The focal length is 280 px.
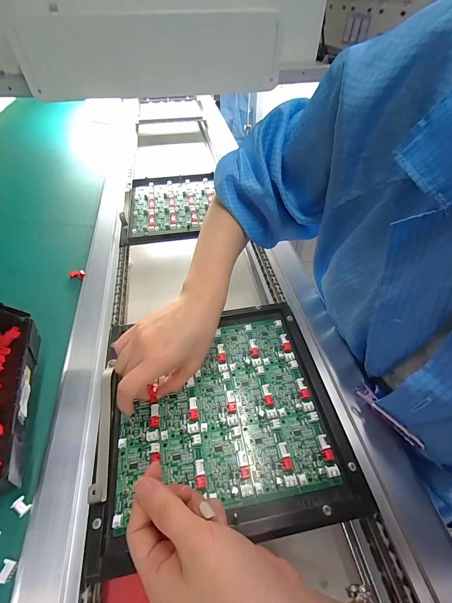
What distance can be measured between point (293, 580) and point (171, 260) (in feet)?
1.888

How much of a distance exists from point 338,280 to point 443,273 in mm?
103

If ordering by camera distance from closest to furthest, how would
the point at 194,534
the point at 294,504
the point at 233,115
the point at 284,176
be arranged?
1. the point at 194,534
2. the point at 294,504
3. the point at 284,176
4. the point at 233,115

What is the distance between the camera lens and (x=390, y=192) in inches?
8.43

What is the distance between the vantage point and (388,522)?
230 mm

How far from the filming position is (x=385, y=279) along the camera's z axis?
214 millimetres

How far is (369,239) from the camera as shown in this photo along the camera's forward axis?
24.0 centimetres

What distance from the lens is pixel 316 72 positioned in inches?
24.69

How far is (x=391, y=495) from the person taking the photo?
244 millimetres

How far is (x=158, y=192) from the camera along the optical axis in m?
0.585

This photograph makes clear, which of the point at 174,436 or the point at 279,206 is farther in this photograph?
the point at 279,206

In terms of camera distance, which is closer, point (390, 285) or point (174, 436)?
point (390, 285)

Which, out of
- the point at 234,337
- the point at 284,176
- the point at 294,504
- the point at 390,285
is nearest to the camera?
the point at 390,285

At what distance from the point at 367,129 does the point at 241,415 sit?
0.916 feet

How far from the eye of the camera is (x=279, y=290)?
41.9cm

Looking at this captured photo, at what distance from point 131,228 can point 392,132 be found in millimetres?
411

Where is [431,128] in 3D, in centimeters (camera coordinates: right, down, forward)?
(12.6, -10.6, 17.0)

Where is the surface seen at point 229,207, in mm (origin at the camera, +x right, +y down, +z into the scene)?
(4, -111, 327)

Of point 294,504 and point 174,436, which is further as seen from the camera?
point 174,436

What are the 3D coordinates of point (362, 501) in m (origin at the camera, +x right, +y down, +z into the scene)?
(0.115, 0.169, 0.234)

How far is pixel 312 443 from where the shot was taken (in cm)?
27.1

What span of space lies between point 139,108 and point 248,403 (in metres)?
0.896

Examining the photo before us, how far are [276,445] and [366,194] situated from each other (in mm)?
250
